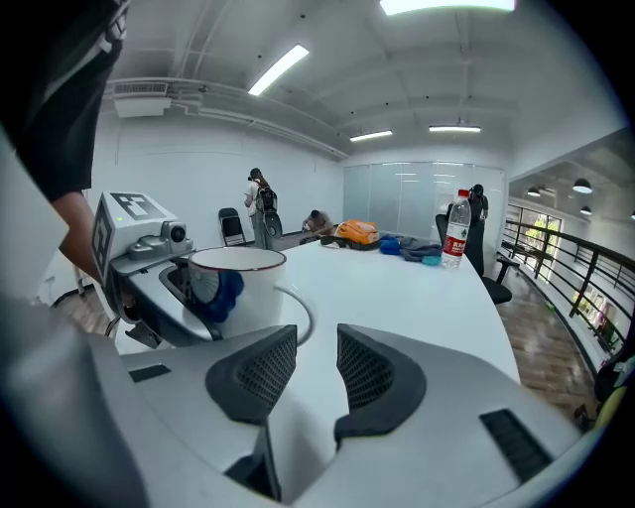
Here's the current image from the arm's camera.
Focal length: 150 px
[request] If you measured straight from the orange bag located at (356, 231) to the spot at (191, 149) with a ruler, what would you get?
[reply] 3.64 m
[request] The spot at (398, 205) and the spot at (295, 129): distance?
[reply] 3.80 m
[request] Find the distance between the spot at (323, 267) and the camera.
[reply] 0.41 m
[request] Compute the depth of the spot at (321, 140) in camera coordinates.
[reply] 4.07 m
